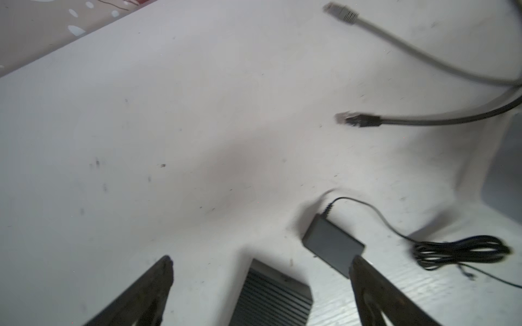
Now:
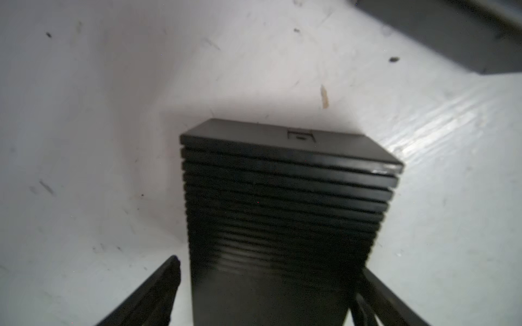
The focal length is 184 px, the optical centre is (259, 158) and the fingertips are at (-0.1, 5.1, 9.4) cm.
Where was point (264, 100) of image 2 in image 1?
[270, 256]
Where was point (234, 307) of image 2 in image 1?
out of view
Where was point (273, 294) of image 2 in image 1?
out of view
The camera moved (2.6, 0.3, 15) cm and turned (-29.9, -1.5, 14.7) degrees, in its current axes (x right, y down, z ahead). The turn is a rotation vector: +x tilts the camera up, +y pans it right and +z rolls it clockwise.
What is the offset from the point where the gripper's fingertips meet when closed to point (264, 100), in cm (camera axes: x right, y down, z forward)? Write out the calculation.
Same point in image 1: (270, 256)
Lens distortion: small, but non-square pixels can throw off triangulation
Estimated depth ~ 7.6 cm
Right of the camera ~ 0.2 cm
Down from the camera ~ -2.2 cm
From the fingertips = (right, down, depth) - fingertips = (0.2, -2.2, 7.6) - (-0.1, 5.1, 9.4) = (0.3, -7.3, -1.8) cm
Would closing now pinch that exact spot? no
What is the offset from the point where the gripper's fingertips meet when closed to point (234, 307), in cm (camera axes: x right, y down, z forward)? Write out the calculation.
Same point in image 1: out of view, so can't triangulate
Estimated depth ~ 8.0 cm
Right of the camera ~ -1.1 cm
Down from the camera ~ 6.1 cm
From the fingertips = (right, down, depth) - fingertips = (-1.1, 6.1, 8.0) - (-0.1, 5.1, 9.4) = (-1.0, 1.0, -1.4) cm
Would closing now pinch that exact spot? yes
